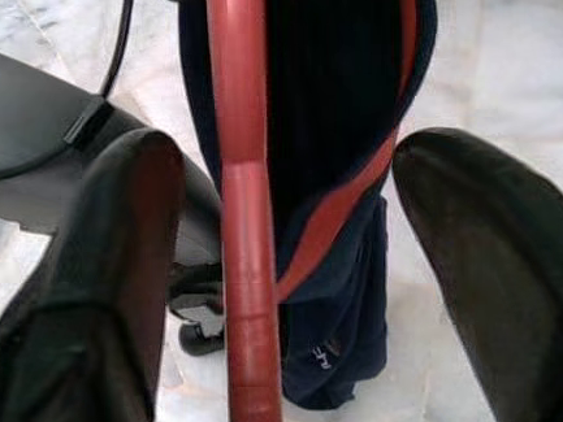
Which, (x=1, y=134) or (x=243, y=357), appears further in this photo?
(x=1, y=134)

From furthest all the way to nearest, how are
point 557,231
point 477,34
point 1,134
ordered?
point 477,34 → point 1,134 → point 557,231

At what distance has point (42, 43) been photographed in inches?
43.89

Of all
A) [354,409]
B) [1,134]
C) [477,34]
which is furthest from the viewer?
[477,34]

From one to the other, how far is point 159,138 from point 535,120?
963 mm

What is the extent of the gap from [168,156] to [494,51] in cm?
106.8

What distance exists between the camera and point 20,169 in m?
0.248

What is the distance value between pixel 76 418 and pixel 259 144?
0.060 metres

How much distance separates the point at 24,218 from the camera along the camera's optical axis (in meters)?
0.282

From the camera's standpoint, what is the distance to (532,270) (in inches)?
2.59

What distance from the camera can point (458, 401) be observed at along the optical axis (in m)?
0.710

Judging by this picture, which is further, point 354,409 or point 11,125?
point 354,409

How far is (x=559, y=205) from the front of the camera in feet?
0.231

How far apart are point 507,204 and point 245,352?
0.055 metres

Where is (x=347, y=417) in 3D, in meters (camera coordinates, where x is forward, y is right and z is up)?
(0.728, 0.092, -0.286)

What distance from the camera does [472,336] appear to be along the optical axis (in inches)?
3.22

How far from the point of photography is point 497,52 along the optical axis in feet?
3.349

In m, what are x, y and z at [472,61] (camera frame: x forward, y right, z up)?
(1.021, 0.365, 0.287)

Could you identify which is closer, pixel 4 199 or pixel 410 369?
pixel 4 199

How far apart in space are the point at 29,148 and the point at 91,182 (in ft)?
0.654

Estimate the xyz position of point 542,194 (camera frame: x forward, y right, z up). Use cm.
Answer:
(7.2, 3.5, 0.2)

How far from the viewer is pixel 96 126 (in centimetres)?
27.6

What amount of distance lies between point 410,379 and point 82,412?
2.383ft
